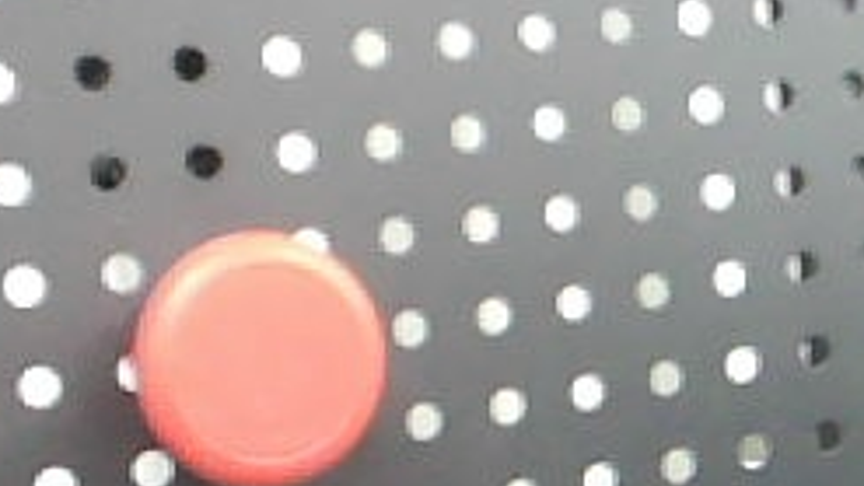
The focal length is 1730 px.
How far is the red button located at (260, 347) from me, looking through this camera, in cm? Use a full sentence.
The red button located at (260, 347) is at a depth of 25.7 centimetres.
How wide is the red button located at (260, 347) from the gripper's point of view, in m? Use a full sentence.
To fit around the red button located at (260, 347), the fingers should spread 0.038 metres.
